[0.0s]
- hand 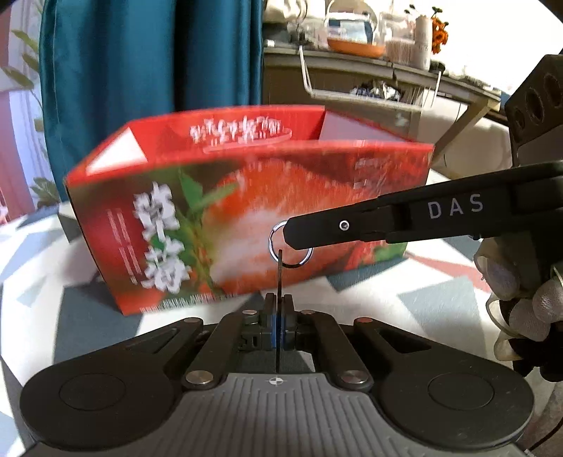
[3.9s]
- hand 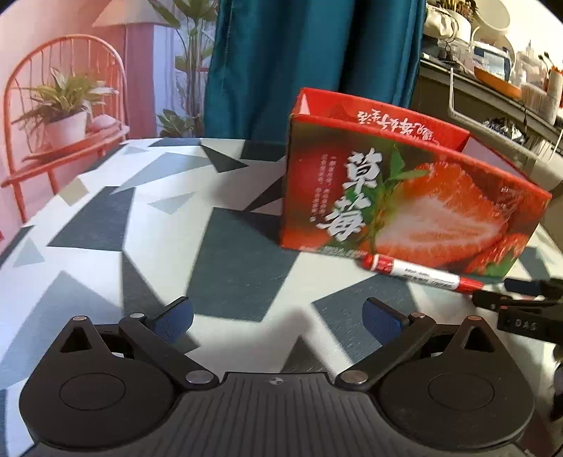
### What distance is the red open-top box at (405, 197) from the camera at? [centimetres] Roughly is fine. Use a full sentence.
The red open-top box at (405, 197) lies at roughly 20 centimeters from the camera.

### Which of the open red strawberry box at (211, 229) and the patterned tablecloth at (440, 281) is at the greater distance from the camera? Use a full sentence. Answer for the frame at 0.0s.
Of the open red strawberry box at (211, 229) and the patterned tablecloth at (440, 281), the more remote from the camera is the patterned tablecloth.

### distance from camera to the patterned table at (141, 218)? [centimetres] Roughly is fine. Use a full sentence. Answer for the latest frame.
Along the camera's viewing axis, the patterned table at (141, 218) is 27 centimeters out.

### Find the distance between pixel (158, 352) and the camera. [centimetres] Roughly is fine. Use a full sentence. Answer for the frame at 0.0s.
The camera sees pixel (158, 352) at a depth of 7 centimeters.

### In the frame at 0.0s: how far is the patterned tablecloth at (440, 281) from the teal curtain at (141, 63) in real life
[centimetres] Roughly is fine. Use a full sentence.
The Euclidean distance from the teal curtain at (141, 63) to the patterned tablecloth at (440, 281) measures 51 centimeters.

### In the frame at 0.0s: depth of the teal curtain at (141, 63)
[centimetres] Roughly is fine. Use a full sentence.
The z-distance from the camera to the teal curtain at (141, 63) is 31 centimeters.

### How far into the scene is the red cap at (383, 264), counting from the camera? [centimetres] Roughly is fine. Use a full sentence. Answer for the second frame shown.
The z-distance from the camera to the red cap at (383, 264) is 23 centimeters.

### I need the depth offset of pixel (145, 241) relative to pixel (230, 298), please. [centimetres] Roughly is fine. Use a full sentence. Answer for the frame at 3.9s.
Relative to the camera, pixel (145, 241) is deeper than pixel (230, 298) by 4 centimeters.

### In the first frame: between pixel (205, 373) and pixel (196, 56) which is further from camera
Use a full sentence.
Between pixel (196, 56) and pixel (205, 373), the one that lies farther from the camera is pixel (196, 56).

